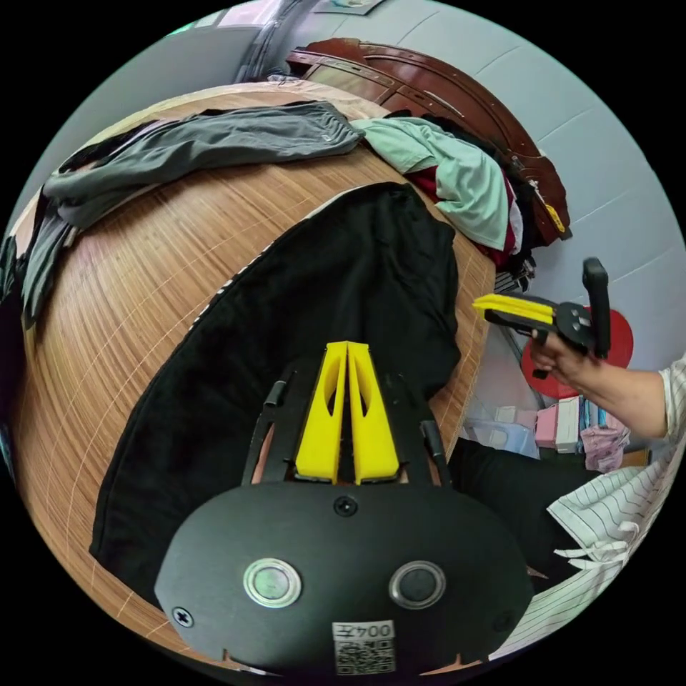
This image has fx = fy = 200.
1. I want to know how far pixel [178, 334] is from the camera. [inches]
About 6.7 inches
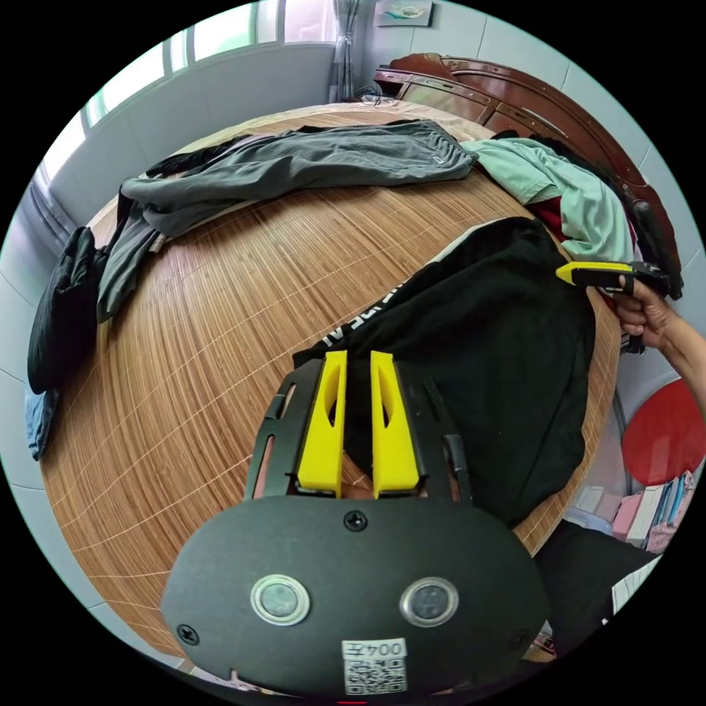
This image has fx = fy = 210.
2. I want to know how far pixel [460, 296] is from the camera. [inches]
About 7.9 inches
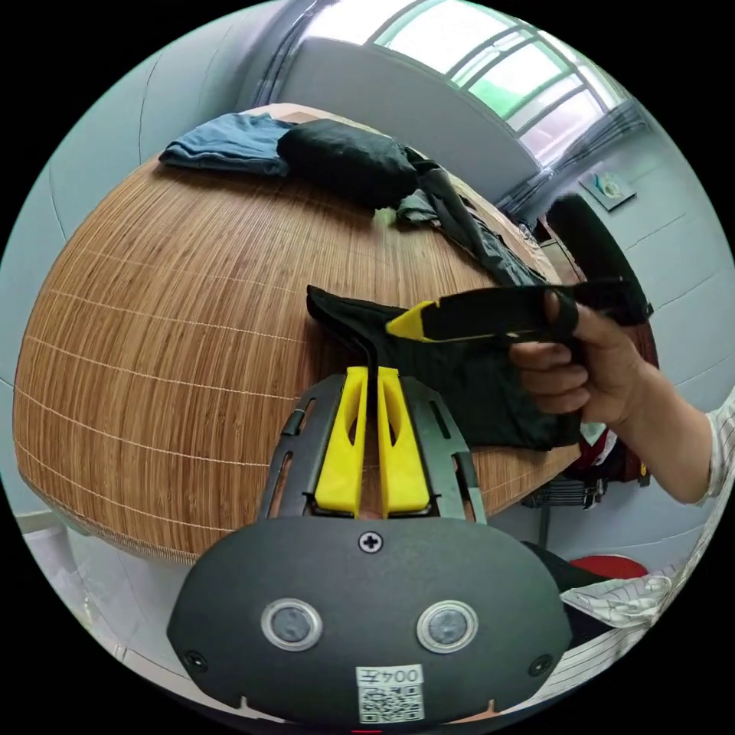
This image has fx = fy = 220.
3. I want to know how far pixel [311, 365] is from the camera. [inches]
About 10.4 inches
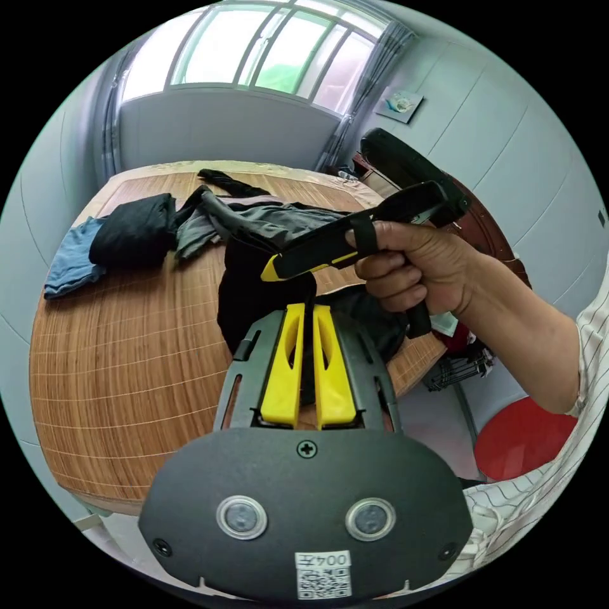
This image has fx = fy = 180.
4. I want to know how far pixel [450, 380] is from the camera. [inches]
About 51.3 inches
